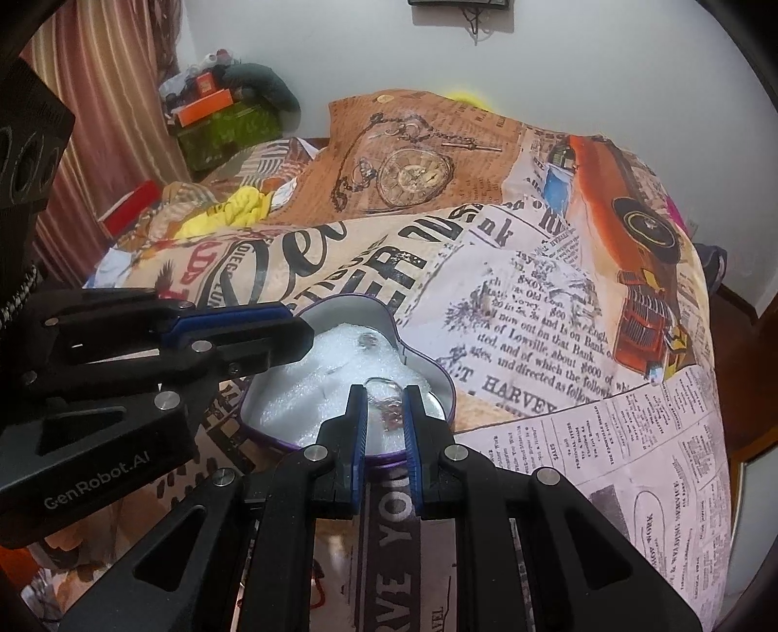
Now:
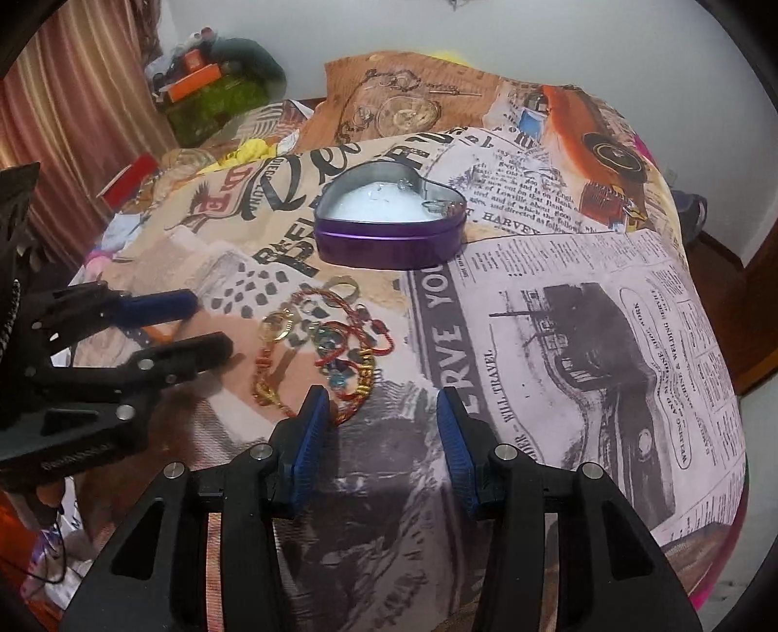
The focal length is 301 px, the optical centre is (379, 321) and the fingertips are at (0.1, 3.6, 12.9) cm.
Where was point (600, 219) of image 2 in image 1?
[636, 365]
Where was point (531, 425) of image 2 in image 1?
out of view
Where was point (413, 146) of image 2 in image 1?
[406, 247]
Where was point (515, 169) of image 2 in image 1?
[539, 287]
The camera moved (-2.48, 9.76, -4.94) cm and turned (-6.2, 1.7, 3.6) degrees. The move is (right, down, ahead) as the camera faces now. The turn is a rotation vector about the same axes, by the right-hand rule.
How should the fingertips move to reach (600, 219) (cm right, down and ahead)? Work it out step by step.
In image 1: (636, 365)
Lens distortion: too large to triangulate
Estimated depth ≈ 21.0 cm
Right of the camera ≈ 20.4 cm
Down from the camera ≈ -9.4 cm
From the fingertips = (right, down, depth) - fingertips = (20.4, -9.4, 21.0) - (0.1, 3.6, 12.9) = (20.3, -13.0, 8.1) cm
Between the fingers? no
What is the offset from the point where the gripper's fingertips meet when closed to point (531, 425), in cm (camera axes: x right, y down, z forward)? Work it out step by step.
In image 1: out of view, so can't triangulate
Estimated depth ≈ 11.2 cm
Right of the camera ≈ 6.6 cm
Down from the camera ≈ 4.5 cm
From the fingertips = (right, down, depth) - fingertips = (6.6, 4.5, 11.2) - (0.1, 3.6, 12.9) = (6.5, 0.9, -1.7) cm
Between the fingers? no
